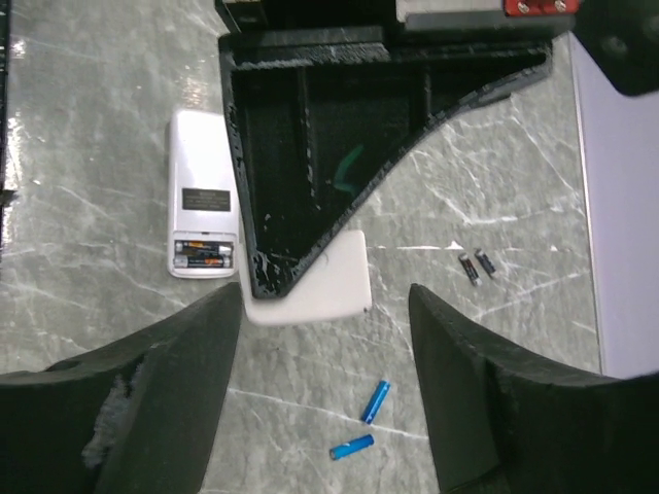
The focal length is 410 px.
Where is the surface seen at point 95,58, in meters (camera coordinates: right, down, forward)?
(-0.184, -0.142, 0.305)

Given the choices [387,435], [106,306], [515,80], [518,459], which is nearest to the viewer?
[518,459]

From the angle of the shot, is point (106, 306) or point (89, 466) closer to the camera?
point (89, 466)

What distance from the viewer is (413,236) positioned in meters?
0.444

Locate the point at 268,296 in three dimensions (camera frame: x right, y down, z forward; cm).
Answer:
(-2.5, 1.9, 14.9)

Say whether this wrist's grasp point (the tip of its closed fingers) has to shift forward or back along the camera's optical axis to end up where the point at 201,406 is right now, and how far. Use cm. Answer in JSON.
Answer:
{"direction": "back", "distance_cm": 4.2}

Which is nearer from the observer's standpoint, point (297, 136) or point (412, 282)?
point (297, 136)

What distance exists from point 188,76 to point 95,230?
148 mm

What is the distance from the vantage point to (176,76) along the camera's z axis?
0.334m

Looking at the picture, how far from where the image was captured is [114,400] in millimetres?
67

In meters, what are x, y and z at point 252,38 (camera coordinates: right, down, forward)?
(-0.024, -0.059, 0.115)

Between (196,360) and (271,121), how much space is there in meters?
0.076

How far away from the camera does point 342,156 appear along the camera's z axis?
134mm

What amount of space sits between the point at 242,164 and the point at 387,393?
33.6 cm

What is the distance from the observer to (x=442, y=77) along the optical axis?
12.1 cm

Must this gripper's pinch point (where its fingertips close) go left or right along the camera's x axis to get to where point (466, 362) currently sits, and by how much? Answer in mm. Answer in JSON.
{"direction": "right", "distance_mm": 31}

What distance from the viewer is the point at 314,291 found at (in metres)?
0.155

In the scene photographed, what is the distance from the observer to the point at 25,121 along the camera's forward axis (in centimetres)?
27.9

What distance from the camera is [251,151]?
0.134 metres

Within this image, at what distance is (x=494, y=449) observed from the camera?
65mm

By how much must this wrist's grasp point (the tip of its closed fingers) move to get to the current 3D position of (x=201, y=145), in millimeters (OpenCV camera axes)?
(-102, -97, 171)

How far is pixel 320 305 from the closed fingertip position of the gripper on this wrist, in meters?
0.008

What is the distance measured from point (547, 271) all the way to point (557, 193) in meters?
0.120

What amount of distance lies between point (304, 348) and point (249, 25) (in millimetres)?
298

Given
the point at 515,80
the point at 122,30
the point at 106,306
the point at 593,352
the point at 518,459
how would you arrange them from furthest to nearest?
the point at 593,352 → the point at 122,30 → the point at 106,306 → the point at 515,80 → the point at 518,459

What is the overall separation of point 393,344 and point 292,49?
347 millimetres

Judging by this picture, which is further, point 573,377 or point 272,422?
point 272,422
